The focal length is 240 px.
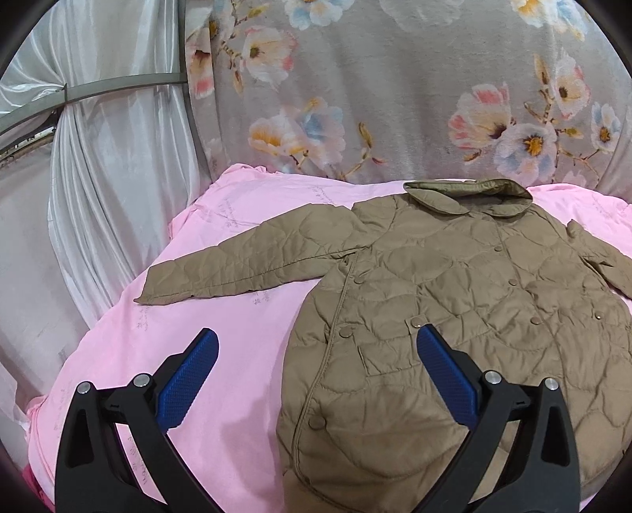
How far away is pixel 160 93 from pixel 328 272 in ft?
1.920

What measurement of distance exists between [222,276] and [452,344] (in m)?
0.343

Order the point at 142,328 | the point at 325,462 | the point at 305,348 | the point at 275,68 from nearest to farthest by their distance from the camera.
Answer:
the point at 325,462, the point at 305,348, the point at 142,328, the point at 275,68

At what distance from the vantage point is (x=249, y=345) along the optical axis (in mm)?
268

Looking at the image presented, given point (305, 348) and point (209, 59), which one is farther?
point (209, 59)

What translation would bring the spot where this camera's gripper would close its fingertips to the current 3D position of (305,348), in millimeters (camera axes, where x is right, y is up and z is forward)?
(-9, -52, 87)

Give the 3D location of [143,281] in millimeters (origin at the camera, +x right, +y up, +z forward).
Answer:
(-342, -51, 396)

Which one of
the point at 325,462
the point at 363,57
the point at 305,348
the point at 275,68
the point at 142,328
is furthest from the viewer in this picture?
the point at 275,68

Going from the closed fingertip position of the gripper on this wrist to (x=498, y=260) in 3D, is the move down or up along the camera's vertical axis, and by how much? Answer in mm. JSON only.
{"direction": "up", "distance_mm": 29}

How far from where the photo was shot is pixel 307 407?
0.169m

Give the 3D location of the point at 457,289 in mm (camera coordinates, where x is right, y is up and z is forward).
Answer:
(168, -39, 252)

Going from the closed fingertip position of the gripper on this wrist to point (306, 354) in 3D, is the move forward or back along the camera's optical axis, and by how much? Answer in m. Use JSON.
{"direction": "forward", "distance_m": 0.080}

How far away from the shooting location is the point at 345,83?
0.457 meters

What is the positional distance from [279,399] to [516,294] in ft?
0.966

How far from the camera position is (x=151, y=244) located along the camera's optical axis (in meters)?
0.466

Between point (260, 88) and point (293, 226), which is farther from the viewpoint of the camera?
point (260, 88)

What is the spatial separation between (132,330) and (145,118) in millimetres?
457

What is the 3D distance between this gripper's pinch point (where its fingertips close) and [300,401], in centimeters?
9.5

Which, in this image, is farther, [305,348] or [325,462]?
[305,348]

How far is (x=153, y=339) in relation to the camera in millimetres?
286

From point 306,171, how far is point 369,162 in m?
0.185

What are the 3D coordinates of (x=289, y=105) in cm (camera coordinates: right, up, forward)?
(-6.6, 38.7, 53.5)

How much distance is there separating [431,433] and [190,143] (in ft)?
2.335

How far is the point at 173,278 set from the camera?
15.38 inches

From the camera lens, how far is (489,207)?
0.382 m

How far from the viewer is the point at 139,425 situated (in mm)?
40

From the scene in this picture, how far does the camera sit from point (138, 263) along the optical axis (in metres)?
0.434
